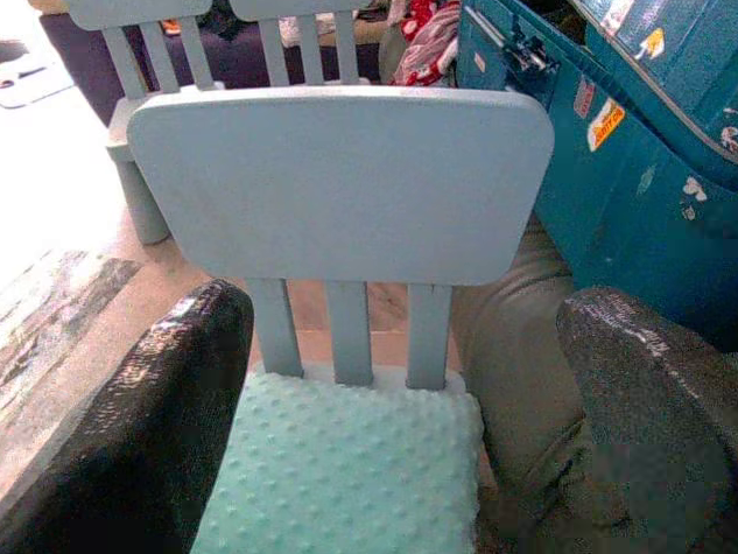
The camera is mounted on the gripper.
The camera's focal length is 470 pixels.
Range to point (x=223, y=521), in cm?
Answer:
42.4 cm
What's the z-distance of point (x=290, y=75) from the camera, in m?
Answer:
1.390 m
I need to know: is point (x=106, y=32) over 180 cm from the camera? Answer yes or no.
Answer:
No
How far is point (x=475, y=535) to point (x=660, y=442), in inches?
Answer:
15.9 in
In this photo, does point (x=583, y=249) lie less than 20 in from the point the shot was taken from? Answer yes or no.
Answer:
Yes
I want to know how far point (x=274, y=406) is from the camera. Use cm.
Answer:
49.4 cm
